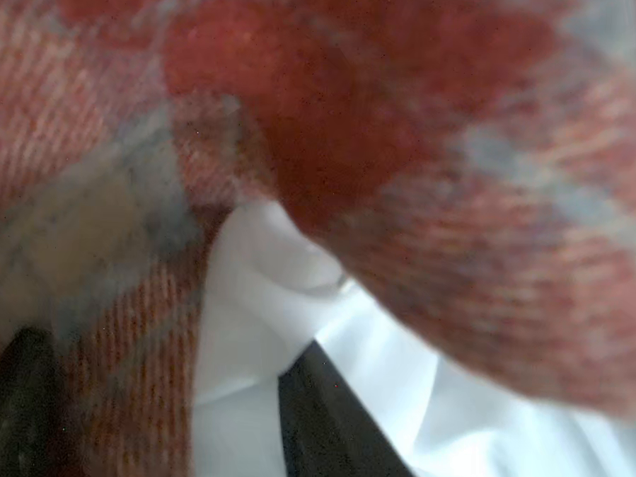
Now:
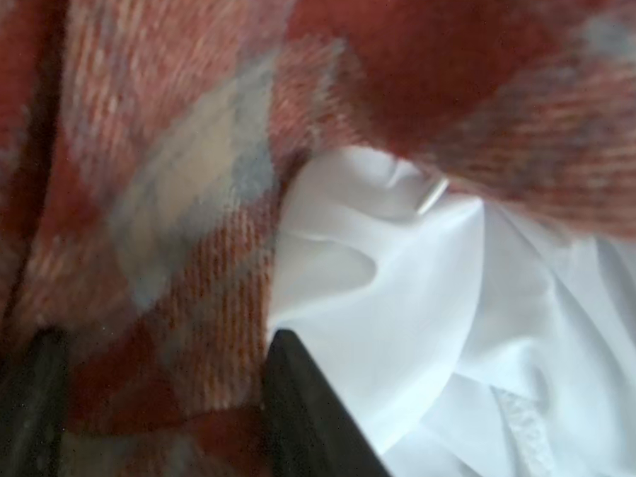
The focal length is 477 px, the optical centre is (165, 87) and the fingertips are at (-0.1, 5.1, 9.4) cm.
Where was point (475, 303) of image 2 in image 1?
[431, 384]
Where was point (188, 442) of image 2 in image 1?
out of view
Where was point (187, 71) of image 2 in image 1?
[35, 146]
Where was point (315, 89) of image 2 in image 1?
[223, 142]
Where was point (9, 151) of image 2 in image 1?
out of view
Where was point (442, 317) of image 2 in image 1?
[387, 400]
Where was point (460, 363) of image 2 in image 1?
[416, 452]
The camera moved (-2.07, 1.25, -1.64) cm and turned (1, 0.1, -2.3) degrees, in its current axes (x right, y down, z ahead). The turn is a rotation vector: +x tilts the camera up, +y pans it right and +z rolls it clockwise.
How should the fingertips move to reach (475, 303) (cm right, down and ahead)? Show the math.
In image 1: (431, 384)
Lens distortion: small
Corrected for the turn = (431, 384) rotated by (-1, -0.1, 2.3) degrees = (420, 406)
Shift in y = 406 - 303 = 103 px
Pixels from centre = 406 - 87 = 319 px
Depth = (focal length · move down - pixels from centre · move ahead) / shift = (477 · 1.25 - 319 · (-1.64)) / 103 = (596.25 - (-523.16)) / 103 = 1119.41 / 103 = 10.9 cm
Right of the camera ≈ 7.1 cm
Down from the camera ≈ 4.6 cm
Offset = (right, down, depth) - fingertips = (7.1, 4.6, 10.9) - (-0.1, 5.1, 9.4) = (7.2, -0.5, 1.5) cm
Would the fingertips close on that exact spot? no
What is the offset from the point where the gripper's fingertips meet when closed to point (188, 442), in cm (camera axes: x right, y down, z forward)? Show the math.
In image 1: out of view, so can't triangulate
Estimated depth ≈ 8.6 cm
Right of the camera ≈ 0.4 cm
Down from the camera ≈ 6.0 cm
Offset = (right, down, depth) - fingertips = (0.4, 6.0, 8.6) - (-0.1, 5.1, 9.4) = (0.5, 0.9, -0.8) cm
Would the fingertips close on that exact spot? yes
